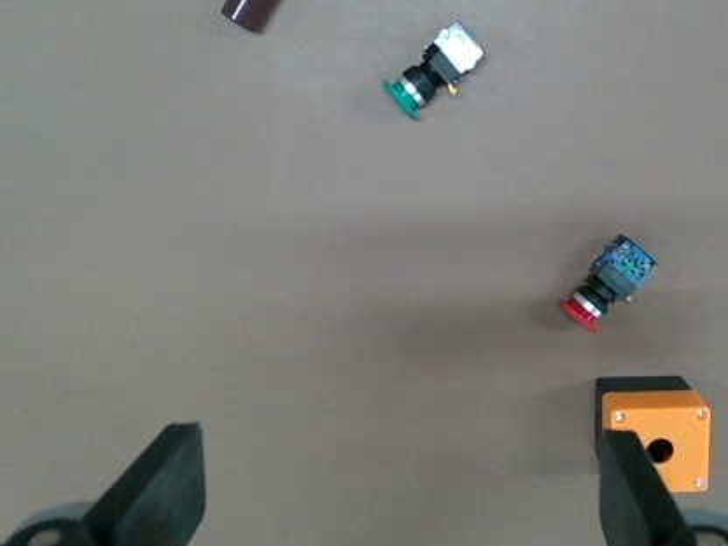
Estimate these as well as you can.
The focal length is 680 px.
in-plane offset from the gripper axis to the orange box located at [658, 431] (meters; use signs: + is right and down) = [0.175, 0.164]
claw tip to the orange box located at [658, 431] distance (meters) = 0.419
